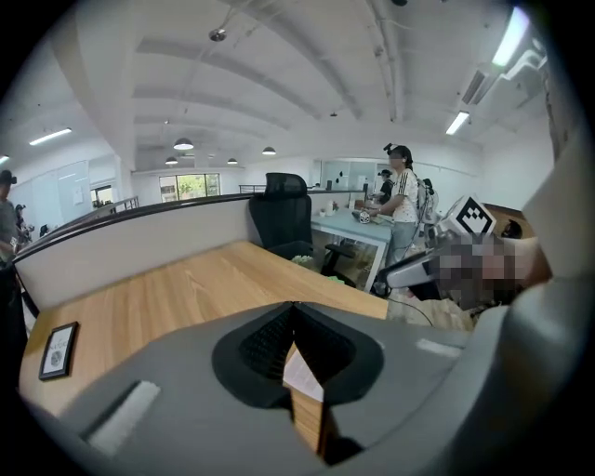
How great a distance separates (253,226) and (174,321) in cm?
71.5

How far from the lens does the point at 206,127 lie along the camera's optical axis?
4.11 m

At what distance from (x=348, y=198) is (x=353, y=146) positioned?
3.27 m

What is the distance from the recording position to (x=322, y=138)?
4.80m

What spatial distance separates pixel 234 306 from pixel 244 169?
738.9cm

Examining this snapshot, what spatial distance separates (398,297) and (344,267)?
869 mm

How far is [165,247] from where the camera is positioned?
0.51m

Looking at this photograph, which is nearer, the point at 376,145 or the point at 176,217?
the point at 176,217

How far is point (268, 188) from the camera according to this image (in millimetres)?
854

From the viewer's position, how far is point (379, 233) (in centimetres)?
103.9

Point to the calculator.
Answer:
(304, 374)

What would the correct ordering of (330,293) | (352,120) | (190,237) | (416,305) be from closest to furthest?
(330,293) → (190,237) → (416,305) → (352,120)

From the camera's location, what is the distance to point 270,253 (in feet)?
2.26

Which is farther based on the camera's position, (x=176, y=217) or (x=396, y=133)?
(x=396, y=133)

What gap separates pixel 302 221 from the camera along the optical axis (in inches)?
42.83

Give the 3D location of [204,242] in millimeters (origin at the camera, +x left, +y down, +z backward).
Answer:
(479, 35, -668)

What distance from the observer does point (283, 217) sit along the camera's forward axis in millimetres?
976

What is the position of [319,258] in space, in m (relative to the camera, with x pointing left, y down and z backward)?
(-0.169, 0.159, -0.935)
